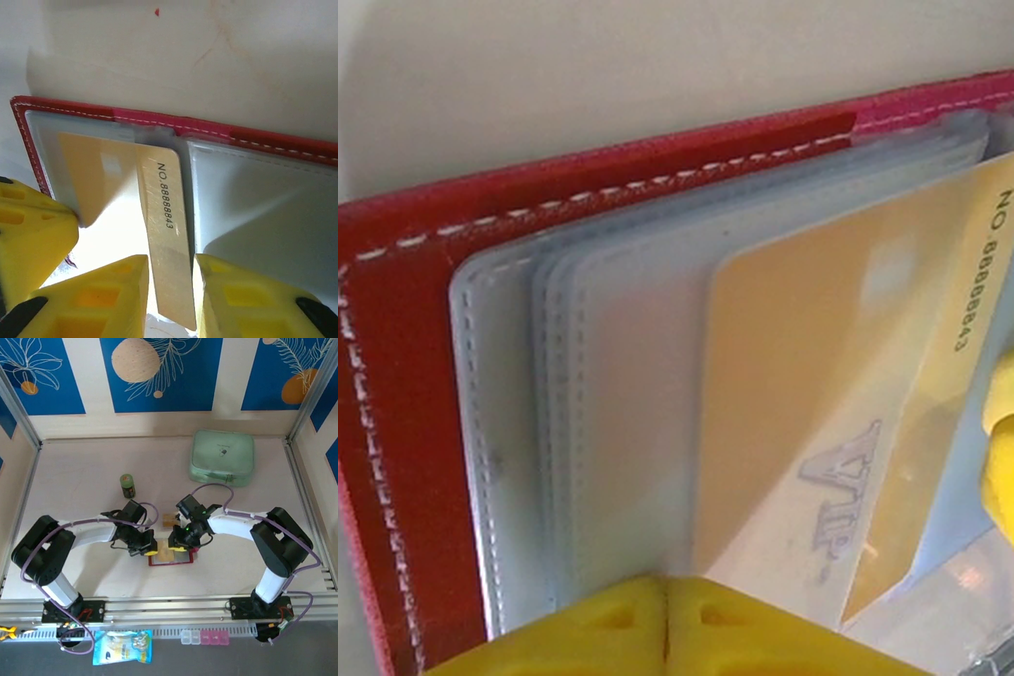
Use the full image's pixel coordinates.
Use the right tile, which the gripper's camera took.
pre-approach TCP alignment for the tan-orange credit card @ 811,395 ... 1.7 cm right, 2.4 cm up
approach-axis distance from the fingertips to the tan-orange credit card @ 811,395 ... 1.2 cm
